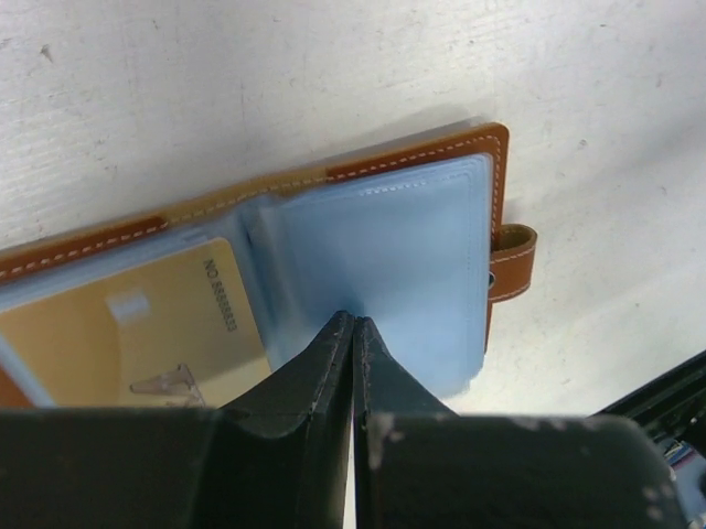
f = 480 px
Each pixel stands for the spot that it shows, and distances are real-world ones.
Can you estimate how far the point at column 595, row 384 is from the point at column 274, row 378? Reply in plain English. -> I'd say 263 millimetres.
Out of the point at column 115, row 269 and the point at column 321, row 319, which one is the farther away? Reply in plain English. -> I think the point at column 321, row 319.
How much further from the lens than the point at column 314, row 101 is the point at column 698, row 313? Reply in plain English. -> Just about 177 millimetres.
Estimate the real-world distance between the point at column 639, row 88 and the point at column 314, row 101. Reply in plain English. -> The distance is about 127 millimetres.
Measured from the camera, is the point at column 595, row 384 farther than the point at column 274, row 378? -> Yes.
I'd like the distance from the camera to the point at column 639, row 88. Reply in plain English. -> 172 millimetres or so.
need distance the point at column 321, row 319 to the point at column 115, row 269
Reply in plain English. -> Looks like 57 millimetres.
